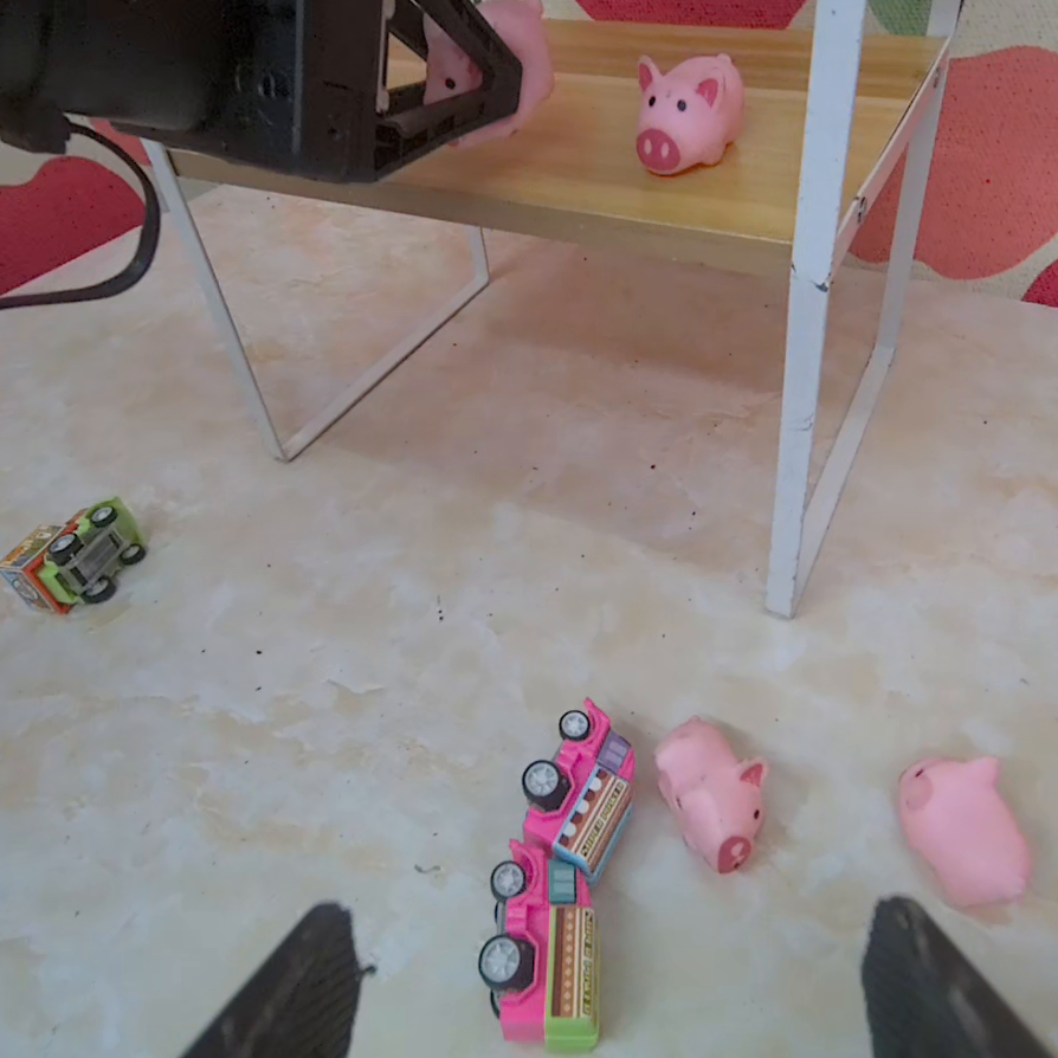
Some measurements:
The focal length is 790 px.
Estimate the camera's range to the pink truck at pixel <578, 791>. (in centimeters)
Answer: 26.6 centimeters
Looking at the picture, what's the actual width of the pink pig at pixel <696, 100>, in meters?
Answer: 0.035 meters
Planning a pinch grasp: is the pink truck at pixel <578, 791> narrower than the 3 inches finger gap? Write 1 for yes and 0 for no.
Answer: 1
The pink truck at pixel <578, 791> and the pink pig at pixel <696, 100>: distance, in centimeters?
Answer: 21.7 centimeters
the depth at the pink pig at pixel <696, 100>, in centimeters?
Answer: 26.2 centimeters
